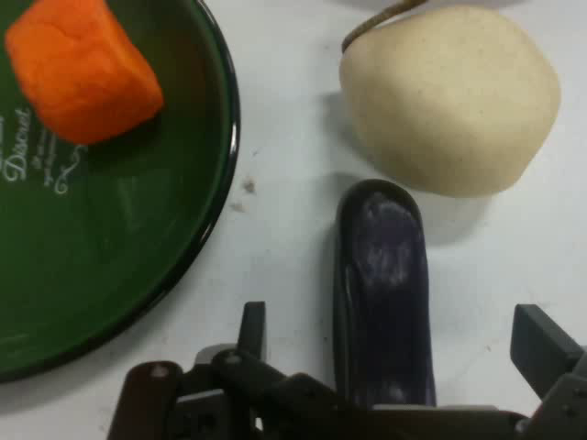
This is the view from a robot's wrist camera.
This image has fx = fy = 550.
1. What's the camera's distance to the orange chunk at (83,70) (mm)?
Close to 229 millimetres.
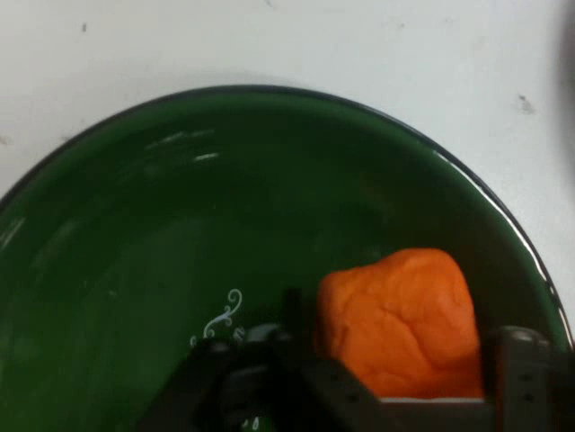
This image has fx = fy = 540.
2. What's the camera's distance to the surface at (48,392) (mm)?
Close to 200 millimetres.
